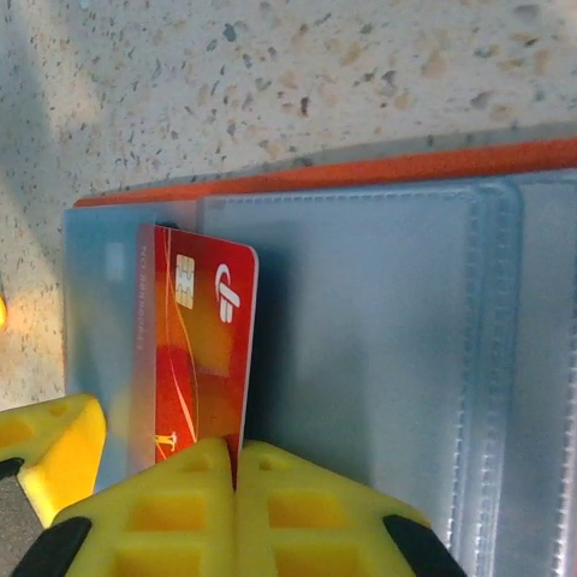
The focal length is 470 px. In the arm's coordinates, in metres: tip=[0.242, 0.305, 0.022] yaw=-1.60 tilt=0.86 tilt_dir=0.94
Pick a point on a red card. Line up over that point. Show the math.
Red card: at (203, 349)
Where the gripper would land: (278, 450)
Offset right in the image ≈ -0.008 m
Offset up in the image ≈ 0.023 m
Image right, in the arm's axes = (cos(yaw), sin(yaw)) = (cos(-1.60), sin(-1.60)) = (-0.029, -1.000)
Image up, in the arm's axes = (-sin(yaw), cos(yaw)) = (1.000, -0.029)
Move = offset right × image right + offset up × image up = -0.008 × (-0.029, -1.000) + 0.023 × (1.000, -0.029) = (0.023, 0.007) m
New position = tip + move = (0.242, 0.305) + (0.023, 0.007) = (0.265, 0.312) m
Length of the move = √(0.023² + 0.007²) = 0.024 m
Lined up before the move (within 0.02 m)? 0.024 ≥ 0.02, so no
